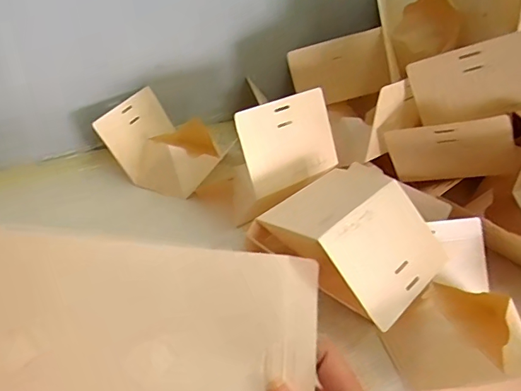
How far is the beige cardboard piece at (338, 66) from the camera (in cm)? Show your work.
Edges: (292, 81), (386, 56)
Real span ≈ 13.1 cm
Span in the image = √((386 - 292)² + (81 - 56)²) = 97 px
Focal length ≈ 480 px
Depth = focal length · real span / span in the image = 480 · 13.1 / 97 = 64.8 cm
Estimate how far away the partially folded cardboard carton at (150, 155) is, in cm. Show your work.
Edges: (106, 112), (199, 186)
Real span ≈ 16.0 cm
Span in the image = √((199 - 106)² + (186 - 112)²) = 119 px
Depth = focal length · real span / span in the image = 480 · 16.0 / 119 = 64.5 cm
